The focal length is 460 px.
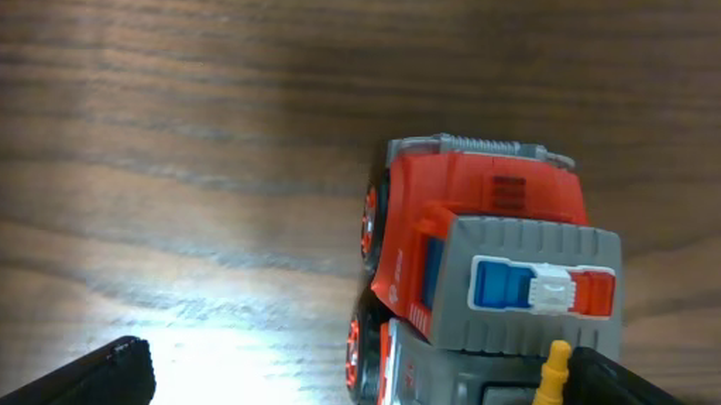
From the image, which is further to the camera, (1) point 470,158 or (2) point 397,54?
(2) point 397,54

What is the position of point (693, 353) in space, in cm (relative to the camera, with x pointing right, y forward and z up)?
(12.8, 17.5, -5.8)

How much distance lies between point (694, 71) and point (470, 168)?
11.1 centimetres

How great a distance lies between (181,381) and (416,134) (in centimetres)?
12.1

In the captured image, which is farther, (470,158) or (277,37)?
(277,37)

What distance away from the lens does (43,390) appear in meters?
0.070

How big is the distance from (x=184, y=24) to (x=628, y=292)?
0.611 feet

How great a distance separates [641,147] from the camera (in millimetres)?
168

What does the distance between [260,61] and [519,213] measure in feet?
0.321

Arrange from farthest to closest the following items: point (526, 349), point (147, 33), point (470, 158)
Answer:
point (147, 33) → point (470, 158) → point (526, 349)

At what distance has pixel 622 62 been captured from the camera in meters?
0.166

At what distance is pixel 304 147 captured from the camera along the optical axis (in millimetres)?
159

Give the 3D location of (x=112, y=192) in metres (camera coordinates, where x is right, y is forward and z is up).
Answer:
(-0.085, 0.155, 0.003)

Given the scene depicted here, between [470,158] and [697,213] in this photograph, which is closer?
[470,158]

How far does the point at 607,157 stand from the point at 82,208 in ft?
0.612

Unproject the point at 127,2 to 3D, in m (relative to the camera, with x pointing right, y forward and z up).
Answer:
(-0.078, 0.151, 0.067)

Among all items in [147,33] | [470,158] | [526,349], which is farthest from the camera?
[147,33]

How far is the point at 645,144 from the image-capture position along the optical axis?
6.63 inches

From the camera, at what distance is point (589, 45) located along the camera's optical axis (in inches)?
6.48

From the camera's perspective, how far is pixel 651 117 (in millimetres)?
168

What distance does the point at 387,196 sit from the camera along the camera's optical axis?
13.3cm

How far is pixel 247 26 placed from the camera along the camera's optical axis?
0.155m

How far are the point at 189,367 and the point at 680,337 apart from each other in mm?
184
